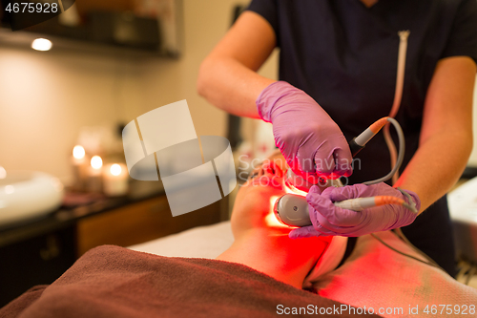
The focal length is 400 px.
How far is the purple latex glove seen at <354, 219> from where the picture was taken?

I'd estimate 551 millimeters.

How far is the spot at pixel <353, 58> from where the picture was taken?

I'd estimate 781 millimeters.

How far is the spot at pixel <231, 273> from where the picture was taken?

I'd estimate 555 millimeters.

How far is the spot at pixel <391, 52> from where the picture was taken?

I'd estimate 768 millimeters.

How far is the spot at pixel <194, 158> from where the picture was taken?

I'd estimate 713 millimeters.

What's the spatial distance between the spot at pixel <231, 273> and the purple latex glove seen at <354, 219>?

Close to 188 millimeters.

